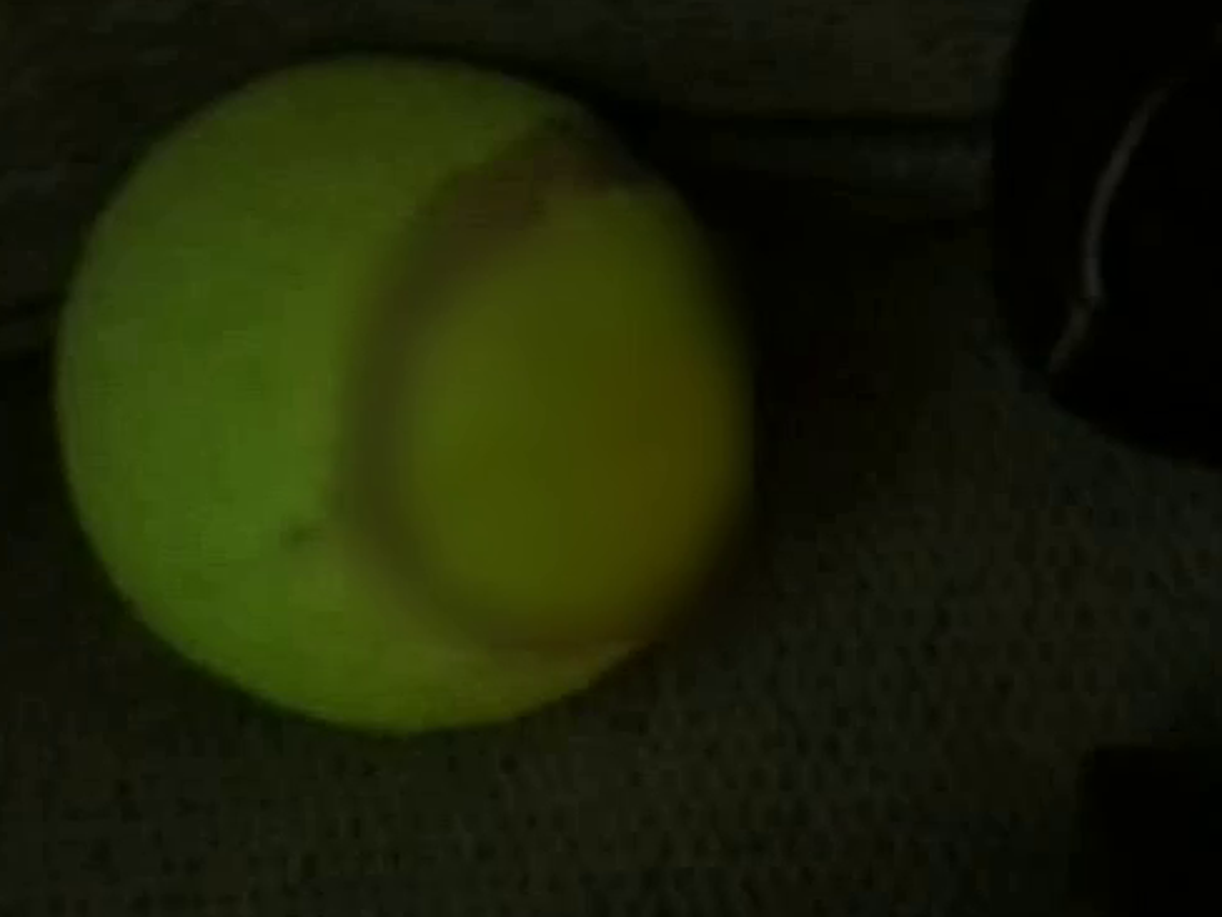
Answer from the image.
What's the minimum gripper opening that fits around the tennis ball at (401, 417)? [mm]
~58 mm.
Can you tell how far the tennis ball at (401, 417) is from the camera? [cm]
~14.8 cm.
